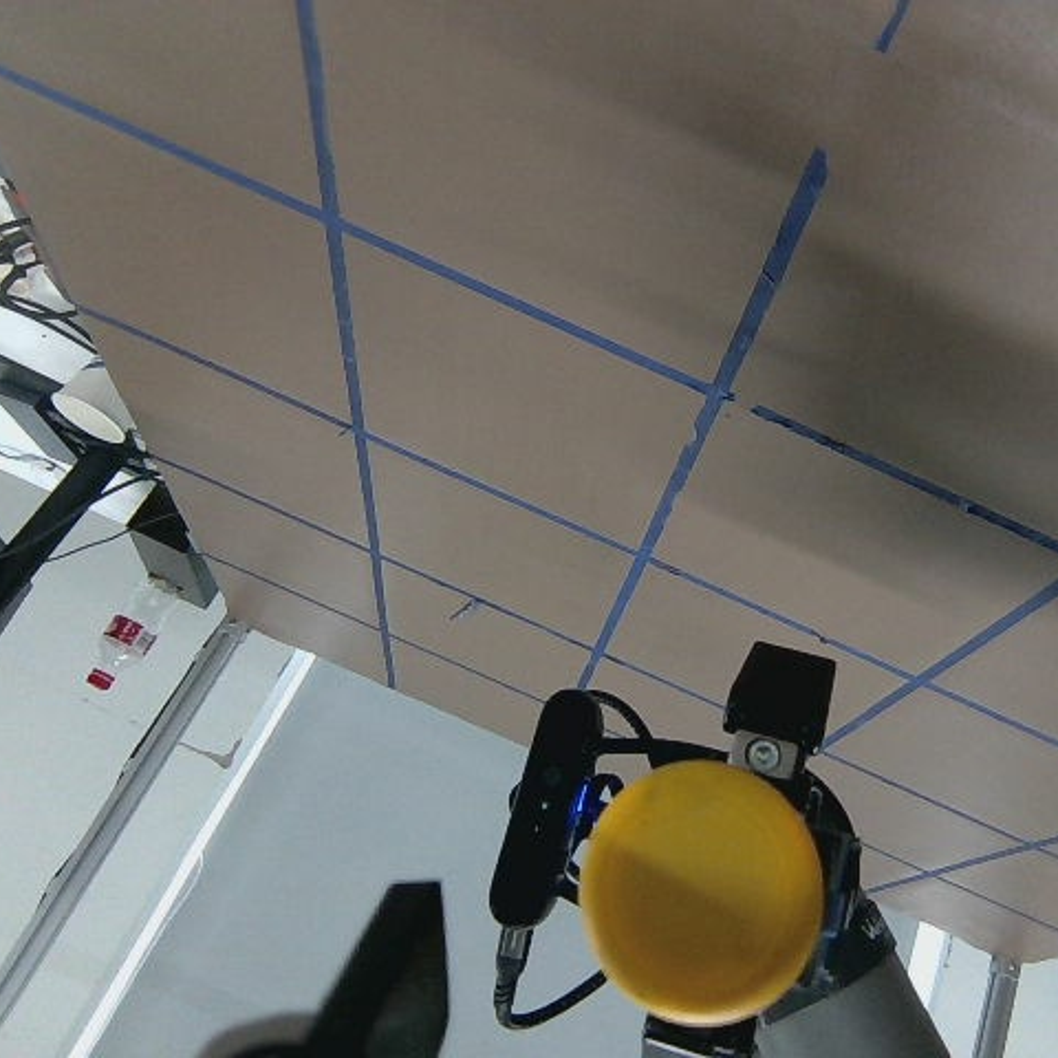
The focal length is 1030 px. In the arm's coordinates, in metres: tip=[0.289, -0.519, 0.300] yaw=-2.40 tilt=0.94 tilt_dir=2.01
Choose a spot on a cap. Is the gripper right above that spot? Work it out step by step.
Cap: at (697, 887)
Spot straight below the gripper: above the picture
Error right in the picture ≈ -0.010 m
Error up in the picture ≈ -0.018 m
Picture right, in the arm's axes = (cos(yaw), sin(yaw)) = (cos(-2.40), sin(-2.40)) = (-0.737, -0.675)
Picture up, in the arm's axes = (-sin(yaw), cos(yaw)) = (0.675, -0.737)
Move = error right × picture right + error up × picture up = -0.010 × (-0.737, -0.675) + (-0.018) × (0.675, -0.737) = (-0.005, 0.020) m
Goal = tip + move = (0.289, -0.519) + (-0.005, 0.020) = (0.284, -0.499) m
Length of the move = √((-0.005)² + 0.020²) = 0.021 m
Lined up (within 0.02 m)? 0.021 ≥ 0.02, so no
